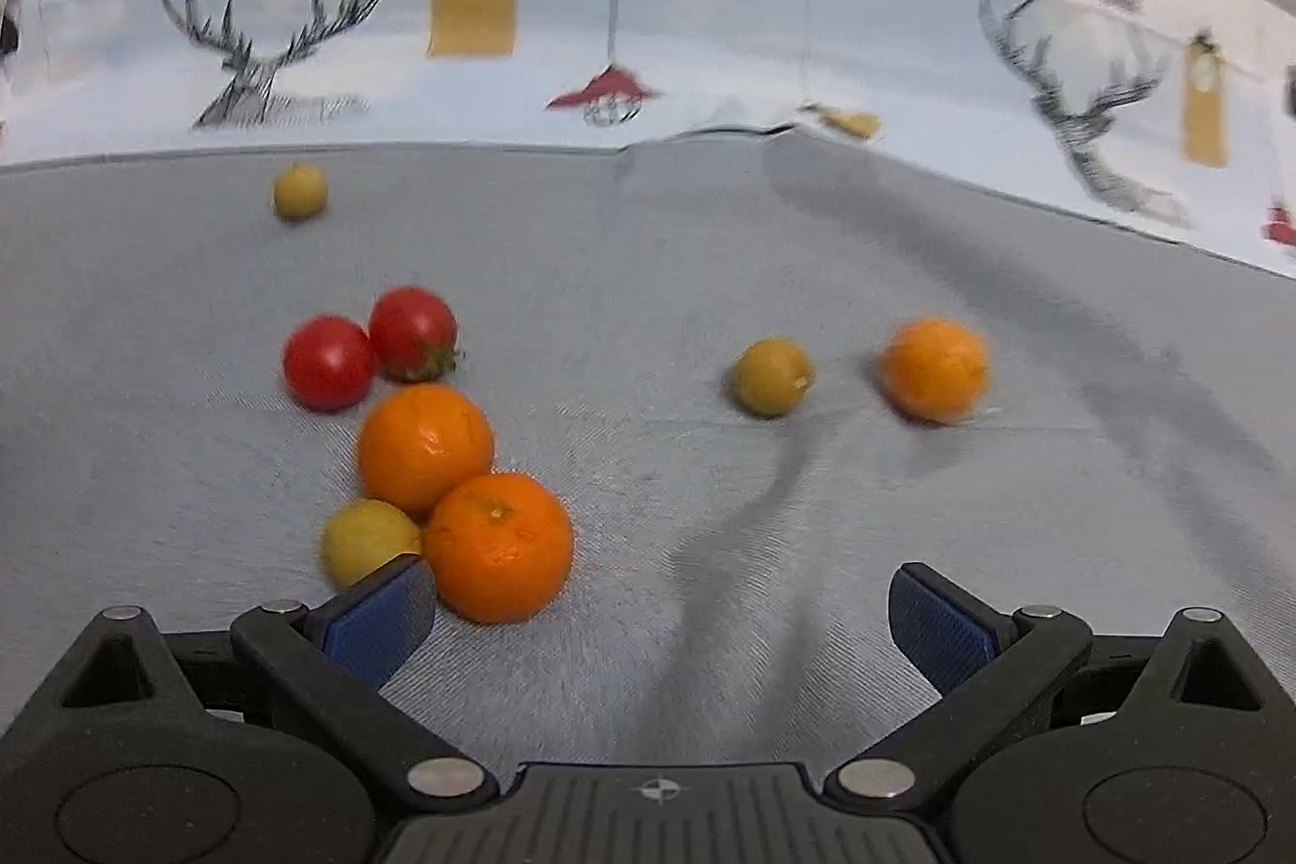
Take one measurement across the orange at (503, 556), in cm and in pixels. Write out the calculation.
Physical size ~ 3.6 cm
Edge pixels: (474, 478), (527, 618)
Size in the image = sqrt((527 - 474)**2 + (618 - 478)**2) = 150 px
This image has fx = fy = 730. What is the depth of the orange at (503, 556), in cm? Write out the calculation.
Distance from the camera = focal length * physical size / size in the image = 730 * 3.6 / 150 = 17.5 cm
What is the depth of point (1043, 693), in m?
0.07
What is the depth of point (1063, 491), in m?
0.22
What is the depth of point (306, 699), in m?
0.07
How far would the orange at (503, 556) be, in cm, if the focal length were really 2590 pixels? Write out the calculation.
Distance from the camera = focal length * physical size / size in the image = 2590 * 3.6 / 150 = 62.2 cm
